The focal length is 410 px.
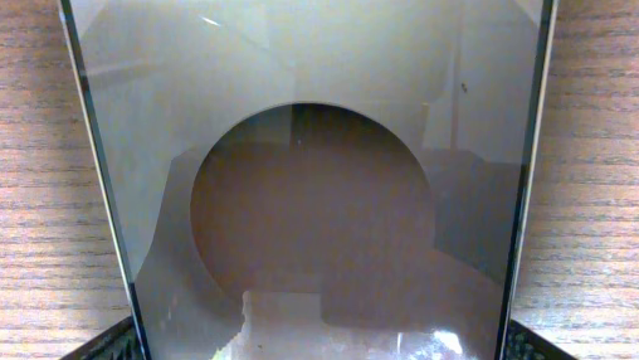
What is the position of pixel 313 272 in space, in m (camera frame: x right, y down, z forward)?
(-0.001, 0.018, 0.080)

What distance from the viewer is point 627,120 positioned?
2.99 inches

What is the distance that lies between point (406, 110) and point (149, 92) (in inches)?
1.71

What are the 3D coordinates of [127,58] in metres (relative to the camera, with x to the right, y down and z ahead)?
(-0.031, -0.020, 0.068)

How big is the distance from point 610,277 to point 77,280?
0.390 feet

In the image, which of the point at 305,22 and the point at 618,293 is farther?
the point at 618,293

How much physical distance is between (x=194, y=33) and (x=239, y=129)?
0.65 inches

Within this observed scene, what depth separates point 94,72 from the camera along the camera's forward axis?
6.9 cm

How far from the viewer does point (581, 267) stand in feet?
0.28

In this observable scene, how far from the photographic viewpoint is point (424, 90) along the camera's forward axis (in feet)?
0.22

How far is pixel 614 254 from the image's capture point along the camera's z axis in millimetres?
84

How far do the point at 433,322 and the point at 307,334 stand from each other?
2.6 centimetres

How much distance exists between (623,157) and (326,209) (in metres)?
0.06

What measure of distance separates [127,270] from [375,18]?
0.07 metres

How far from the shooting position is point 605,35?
0.07 metres

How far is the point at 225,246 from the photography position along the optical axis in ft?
0.26

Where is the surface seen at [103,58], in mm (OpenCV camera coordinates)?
(-35, -20, 68)

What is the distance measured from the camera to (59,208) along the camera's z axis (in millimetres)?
88

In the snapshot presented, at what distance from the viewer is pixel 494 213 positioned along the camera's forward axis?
7.4cm
